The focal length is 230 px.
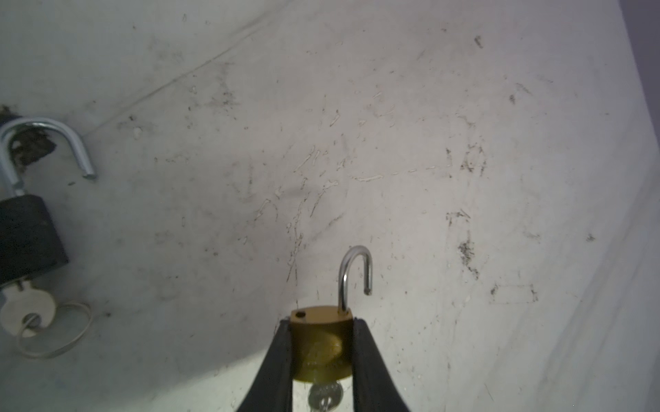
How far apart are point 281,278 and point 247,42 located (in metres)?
0.13

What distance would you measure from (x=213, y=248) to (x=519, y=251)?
224 millimetres

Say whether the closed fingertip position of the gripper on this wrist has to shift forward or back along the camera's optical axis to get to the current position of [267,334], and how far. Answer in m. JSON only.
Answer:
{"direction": "forward", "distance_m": 0.025}

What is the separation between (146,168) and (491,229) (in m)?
0.23

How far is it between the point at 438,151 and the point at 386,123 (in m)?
0.05

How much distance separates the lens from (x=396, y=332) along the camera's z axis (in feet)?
0.47

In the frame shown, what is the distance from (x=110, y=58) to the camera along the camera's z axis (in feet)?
0.36

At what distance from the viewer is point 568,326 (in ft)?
0.64

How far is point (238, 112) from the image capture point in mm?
128

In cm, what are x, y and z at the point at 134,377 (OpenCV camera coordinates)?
(-8.2, 7.1, 10.1)

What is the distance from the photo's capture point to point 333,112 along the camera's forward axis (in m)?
0.15

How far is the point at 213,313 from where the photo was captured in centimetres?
11.3

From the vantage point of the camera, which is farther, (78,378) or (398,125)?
(398,125)

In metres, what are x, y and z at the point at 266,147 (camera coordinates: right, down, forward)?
(-0.032, -0.029, 0.131)

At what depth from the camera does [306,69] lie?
0.473ft

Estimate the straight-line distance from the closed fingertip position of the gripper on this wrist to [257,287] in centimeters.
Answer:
4.4

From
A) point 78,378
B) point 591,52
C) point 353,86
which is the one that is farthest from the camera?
point 591,52

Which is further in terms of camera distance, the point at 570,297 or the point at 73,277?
the point at 570,297

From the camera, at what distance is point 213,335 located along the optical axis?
112 millimetres

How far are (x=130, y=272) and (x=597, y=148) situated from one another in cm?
40.6

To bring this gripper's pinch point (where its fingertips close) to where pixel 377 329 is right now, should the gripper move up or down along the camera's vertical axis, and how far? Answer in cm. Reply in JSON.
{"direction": "down", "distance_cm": 2.0}

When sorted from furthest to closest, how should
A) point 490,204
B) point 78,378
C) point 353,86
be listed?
1. point 490,204
2. point 353,86
3. point 78,378

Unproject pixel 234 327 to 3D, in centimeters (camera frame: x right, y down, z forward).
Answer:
(-4.4, 5.8, 11.5)

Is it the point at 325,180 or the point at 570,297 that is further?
the point at 570,297

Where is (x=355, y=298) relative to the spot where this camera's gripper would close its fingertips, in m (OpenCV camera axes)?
(0.020, 0.002, 0.043)

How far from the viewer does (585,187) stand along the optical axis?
0.23 metres

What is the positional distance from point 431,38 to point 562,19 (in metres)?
0.20
